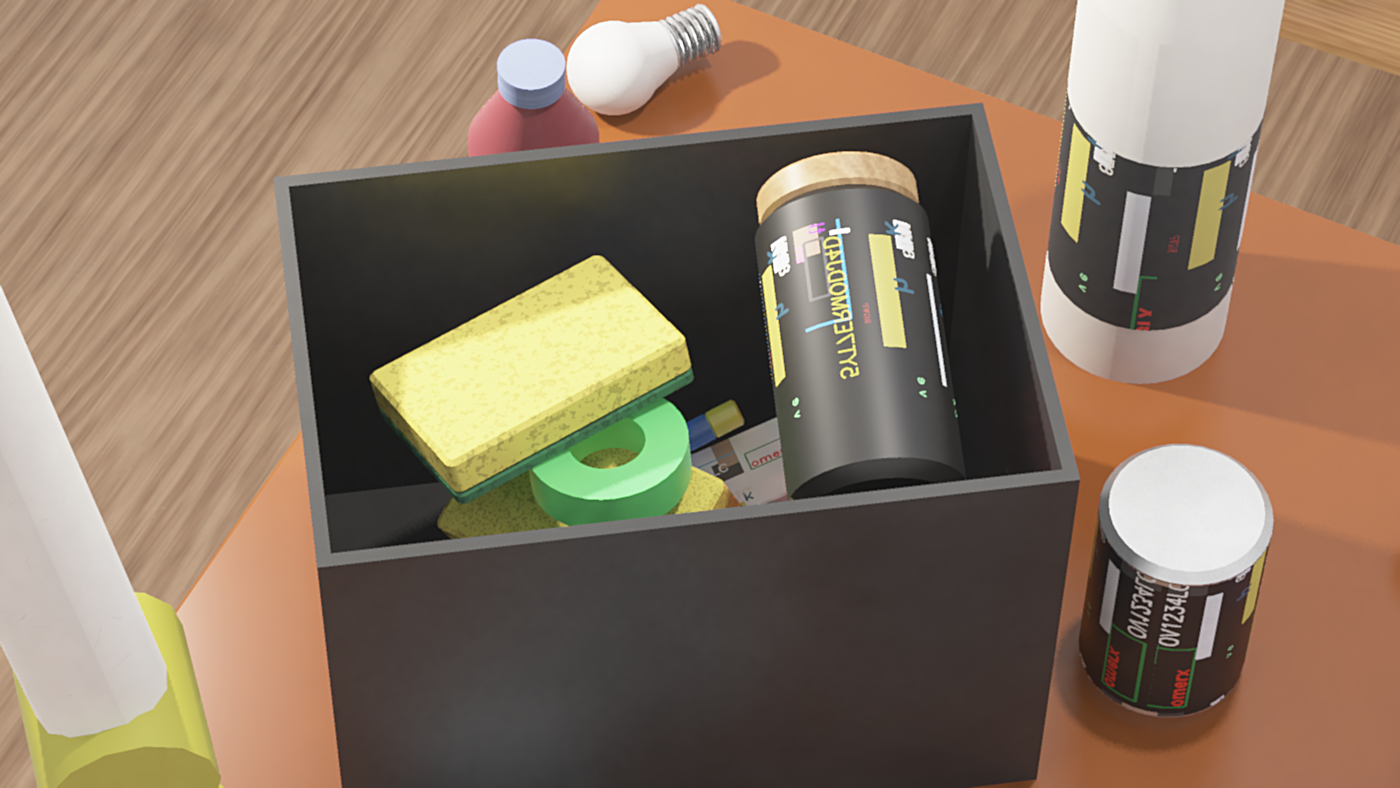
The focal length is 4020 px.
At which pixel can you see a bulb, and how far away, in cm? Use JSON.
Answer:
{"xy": [637, 58], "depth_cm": 195.5}

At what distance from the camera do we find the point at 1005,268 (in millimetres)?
1657

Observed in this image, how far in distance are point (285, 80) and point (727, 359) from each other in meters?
1.501

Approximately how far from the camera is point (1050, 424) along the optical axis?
1.596 meters

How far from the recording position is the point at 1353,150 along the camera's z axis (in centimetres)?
321.1

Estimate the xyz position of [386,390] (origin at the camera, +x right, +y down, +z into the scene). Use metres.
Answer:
(-0.130, -0.001, 1.663)

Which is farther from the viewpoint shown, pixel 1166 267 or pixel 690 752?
pixel 1166 267

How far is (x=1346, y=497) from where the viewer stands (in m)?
1.848

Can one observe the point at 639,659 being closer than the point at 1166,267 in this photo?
Yes

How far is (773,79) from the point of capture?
6.567ft

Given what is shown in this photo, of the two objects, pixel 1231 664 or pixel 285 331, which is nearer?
pixel 1231 664

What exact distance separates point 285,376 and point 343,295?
134.2cm

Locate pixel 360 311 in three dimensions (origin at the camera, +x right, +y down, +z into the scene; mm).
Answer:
(-147, -36, 1738)

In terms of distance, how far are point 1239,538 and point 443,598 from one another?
35.0 cm

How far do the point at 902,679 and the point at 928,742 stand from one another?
0.053 m

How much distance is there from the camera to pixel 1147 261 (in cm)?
181.6

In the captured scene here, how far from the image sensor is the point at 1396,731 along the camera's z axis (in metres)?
1.770

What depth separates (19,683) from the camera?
1.609 m
